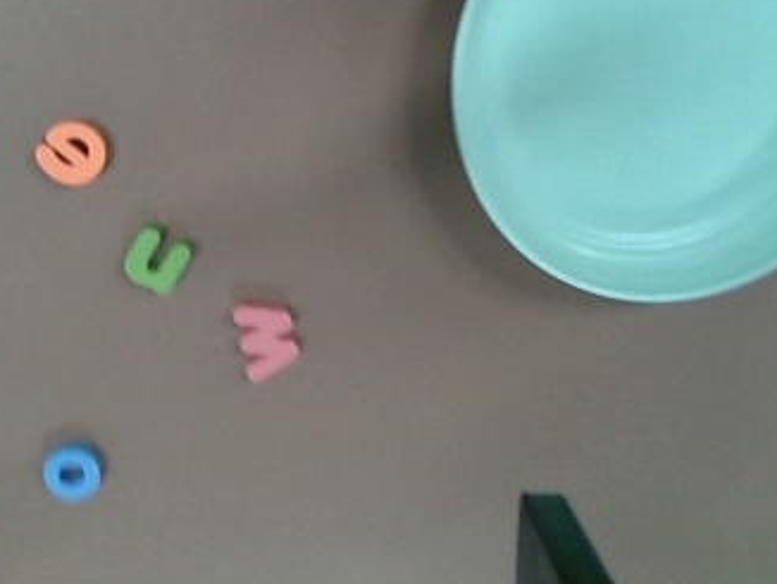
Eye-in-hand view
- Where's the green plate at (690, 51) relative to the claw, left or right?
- right
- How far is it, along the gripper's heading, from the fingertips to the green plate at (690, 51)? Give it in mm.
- 232 millimetres
